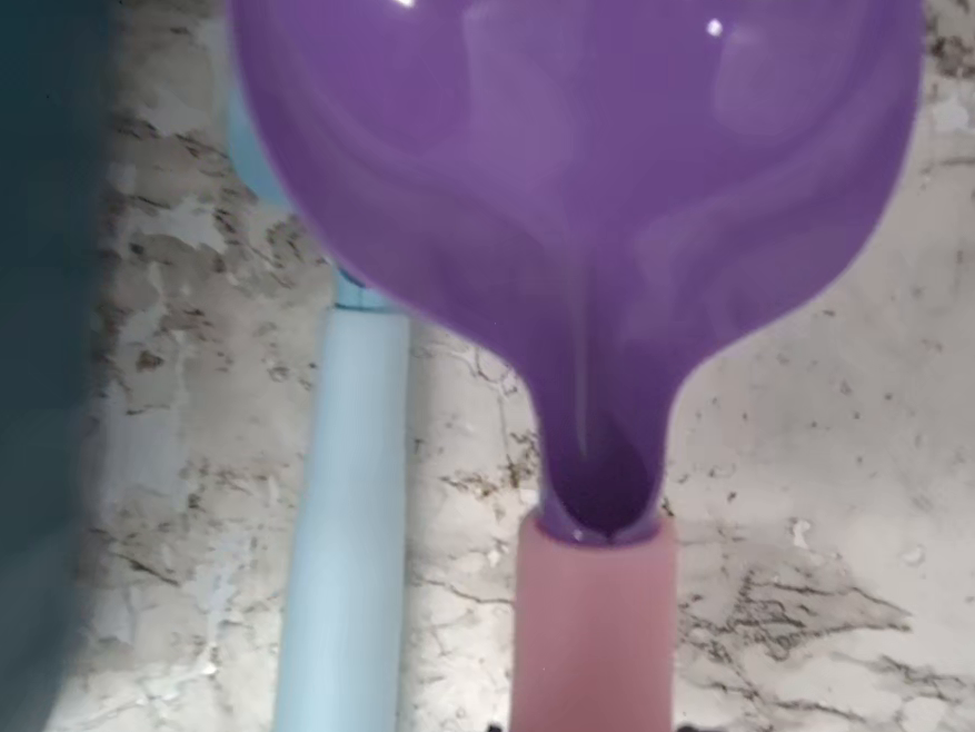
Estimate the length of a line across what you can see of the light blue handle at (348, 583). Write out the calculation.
Real size ≈ 2.2 cm
Edges: (289, 578), (402, 588)
Size in the image = √((402 − 289)² + (588 − 578)²) = 113 px
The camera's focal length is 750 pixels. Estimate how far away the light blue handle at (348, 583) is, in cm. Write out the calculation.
Distance from the camera = focal length × real size ÷ size in the image = 750 × 2.2 ÷ 113 = 14.6 cm
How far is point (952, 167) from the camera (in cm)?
16.2
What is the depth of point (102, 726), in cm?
16.8
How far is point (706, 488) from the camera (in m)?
0.167
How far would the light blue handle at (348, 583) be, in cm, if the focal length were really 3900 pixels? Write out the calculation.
Distance from the camera = focal length × real size ÷ size in the image = 3900 × 2.2 ÷ 113 = 75.9 cm
